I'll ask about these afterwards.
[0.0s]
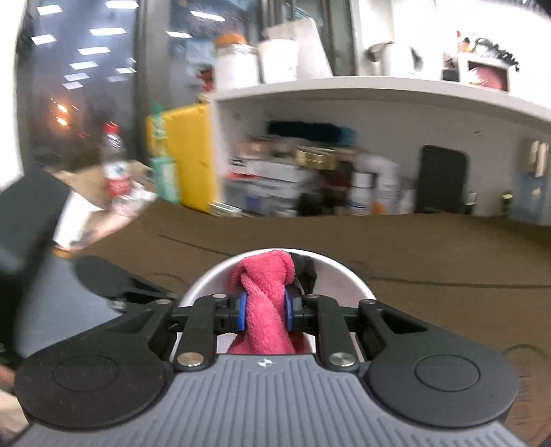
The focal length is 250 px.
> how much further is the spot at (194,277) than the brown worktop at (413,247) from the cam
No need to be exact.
Approx. 2 in.
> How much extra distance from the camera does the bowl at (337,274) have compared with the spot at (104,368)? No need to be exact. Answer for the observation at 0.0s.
Approx. 4 in.
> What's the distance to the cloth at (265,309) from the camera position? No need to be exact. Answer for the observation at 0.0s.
Approx. 4 in.
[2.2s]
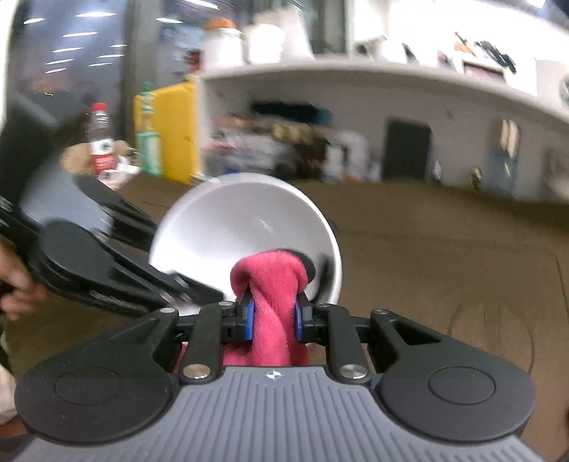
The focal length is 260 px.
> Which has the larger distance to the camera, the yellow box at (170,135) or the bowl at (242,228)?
The yellow box.
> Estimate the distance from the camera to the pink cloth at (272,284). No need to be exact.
Approx. 5 in.
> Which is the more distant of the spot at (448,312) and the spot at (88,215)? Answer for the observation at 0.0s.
The spot at (88,215).
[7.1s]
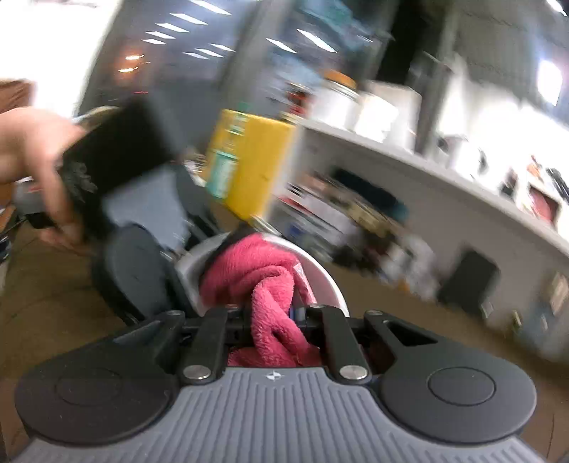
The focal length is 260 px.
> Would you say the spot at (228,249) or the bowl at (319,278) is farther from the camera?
The bowl at (319,278).
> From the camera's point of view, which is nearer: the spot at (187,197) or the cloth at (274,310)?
The cloth at (274,310).
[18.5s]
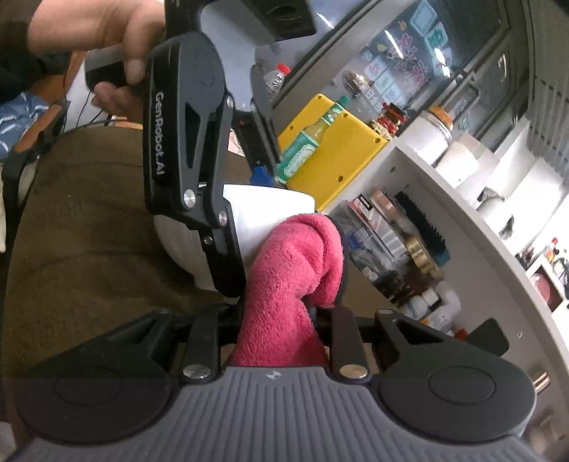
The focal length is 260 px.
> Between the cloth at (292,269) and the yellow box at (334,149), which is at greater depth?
The yellow box.
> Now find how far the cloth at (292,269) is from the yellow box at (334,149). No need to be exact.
Approx. 18 in.
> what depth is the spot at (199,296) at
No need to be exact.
Approx. 8 in.
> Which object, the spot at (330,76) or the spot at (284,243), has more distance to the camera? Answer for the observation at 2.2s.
The spot at (330,76).
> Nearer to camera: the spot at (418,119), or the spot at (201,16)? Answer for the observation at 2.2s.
The spot at (418,119).
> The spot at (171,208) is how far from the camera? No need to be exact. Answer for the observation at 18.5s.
Approx. 4 in.
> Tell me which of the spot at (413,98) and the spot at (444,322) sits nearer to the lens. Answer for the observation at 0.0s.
The spot at (444,322).
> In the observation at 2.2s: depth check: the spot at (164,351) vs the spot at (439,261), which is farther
The spot at (439,261).
